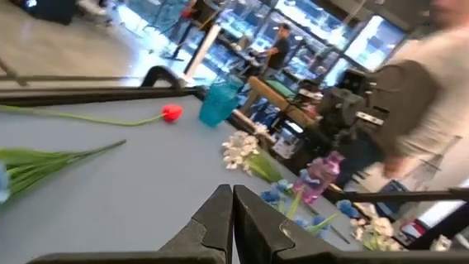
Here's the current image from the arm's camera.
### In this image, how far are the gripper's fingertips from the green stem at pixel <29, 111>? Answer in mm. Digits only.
346

